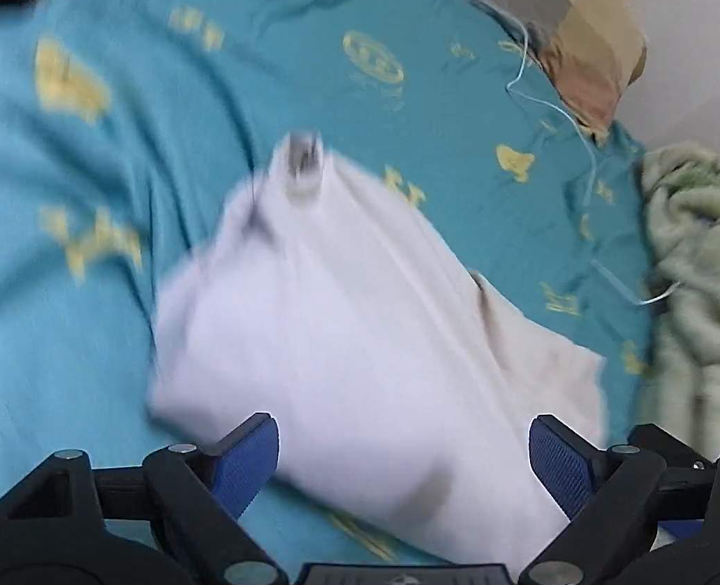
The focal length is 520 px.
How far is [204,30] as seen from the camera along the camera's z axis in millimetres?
362

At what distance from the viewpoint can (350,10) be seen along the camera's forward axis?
54.6cm

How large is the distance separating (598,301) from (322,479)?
1.623 feet

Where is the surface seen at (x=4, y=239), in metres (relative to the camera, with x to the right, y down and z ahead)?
(-0.165, -0.025, 0.201)

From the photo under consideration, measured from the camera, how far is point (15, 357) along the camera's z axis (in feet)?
0.609

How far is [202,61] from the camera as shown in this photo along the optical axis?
1.121ft

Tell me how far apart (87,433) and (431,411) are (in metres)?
0.151

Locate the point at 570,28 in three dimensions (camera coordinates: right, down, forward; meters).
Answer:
(0.424, -0.551, 0.919)

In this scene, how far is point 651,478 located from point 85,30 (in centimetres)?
40.1

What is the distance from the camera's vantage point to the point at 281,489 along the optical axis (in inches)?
9.33

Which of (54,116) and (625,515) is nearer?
(625,515)

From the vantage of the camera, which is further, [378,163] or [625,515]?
[378,163]

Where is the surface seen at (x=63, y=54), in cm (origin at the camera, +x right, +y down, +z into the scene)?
(-19.3, -15.1, 27.1)

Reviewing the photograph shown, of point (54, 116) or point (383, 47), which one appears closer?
point (54, 116)

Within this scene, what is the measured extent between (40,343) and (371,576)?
19.5cm

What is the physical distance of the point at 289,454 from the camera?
21.2cm

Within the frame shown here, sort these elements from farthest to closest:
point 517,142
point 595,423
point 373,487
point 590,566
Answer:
1. point 517,142
2. point 595,423
3. point 373,487
4. point 590,566

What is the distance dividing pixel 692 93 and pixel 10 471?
1667 millimetres

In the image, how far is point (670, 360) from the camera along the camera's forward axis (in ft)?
1.749

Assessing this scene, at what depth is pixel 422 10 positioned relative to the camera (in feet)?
2.213

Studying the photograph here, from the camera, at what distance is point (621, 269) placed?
68.1 centimetres

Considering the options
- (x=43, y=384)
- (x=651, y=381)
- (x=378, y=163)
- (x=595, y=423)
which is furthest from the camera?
(x=651, y=381)

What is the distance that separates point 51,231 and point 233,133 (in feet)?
0.511
